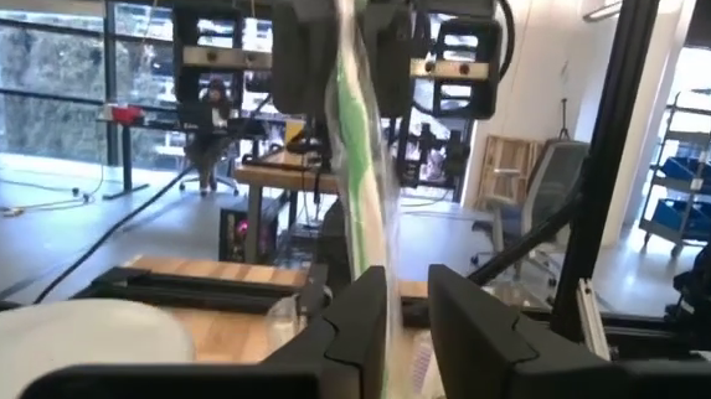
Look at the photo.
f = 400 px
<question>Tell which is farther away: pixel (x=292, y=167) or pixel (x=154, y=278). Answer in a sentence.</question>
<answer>As for pixel (x=292, y=167) and pixel (x=154, y=278), the farther away is pixel (x=292, y=167).</answer>
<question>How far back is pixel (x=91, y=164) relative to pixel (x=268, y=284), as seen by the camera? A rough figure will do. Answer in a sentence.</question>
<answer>The camera's distance to pixel (x=91, y=164) is greater than its distance to pixel (x=268, y=284) by 3.6 meters.</answer>
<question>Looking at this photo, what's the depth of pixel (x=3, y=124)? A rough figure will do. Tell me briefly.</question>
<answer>Pixel (x=3, y=124) sits 4.3 meters from the camera.</answer>
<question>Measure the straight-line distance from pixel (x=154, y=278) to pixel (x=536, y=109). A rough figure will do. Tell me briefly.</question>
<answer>Pixel (x=154, y=278) and pixel (x=536, y=109) are 4.1 meters apart.</answer>
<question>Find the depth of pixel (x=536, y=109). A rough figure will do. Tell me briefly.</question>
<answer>The camera depth at pixel (x=536, y=109) is 4.0 meters.</answer>
